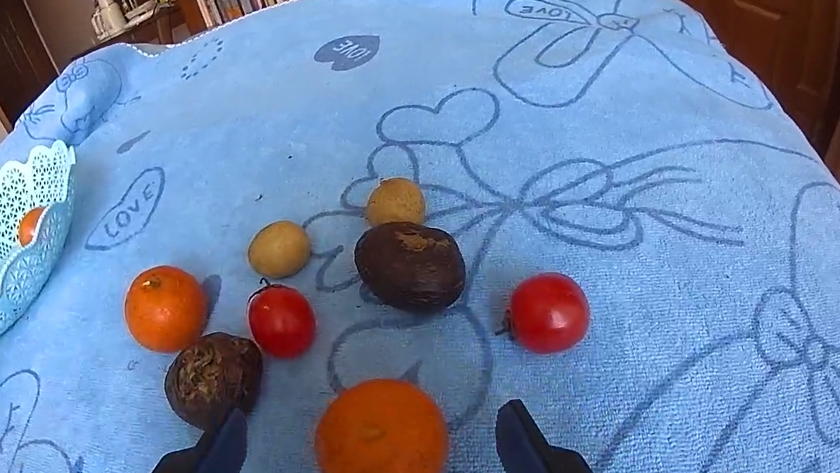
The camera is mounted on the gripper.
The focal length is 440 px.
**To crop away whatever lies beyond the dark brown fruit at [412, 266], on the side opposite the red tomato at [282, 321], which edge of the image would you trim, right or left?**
right

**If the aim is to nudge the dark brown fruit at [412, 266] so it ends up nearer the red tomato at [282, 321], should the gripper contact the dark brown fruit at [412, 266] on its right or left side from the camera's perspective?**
right

